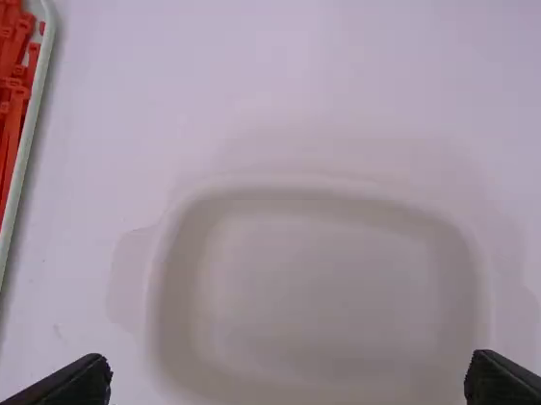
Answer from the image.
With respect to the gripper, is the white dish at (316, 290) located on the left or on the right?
right
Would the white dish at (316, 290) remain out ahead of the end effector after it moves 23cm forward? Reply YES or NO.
NO.
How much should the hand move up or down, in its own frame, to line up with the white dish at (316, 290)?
6.7cm down.
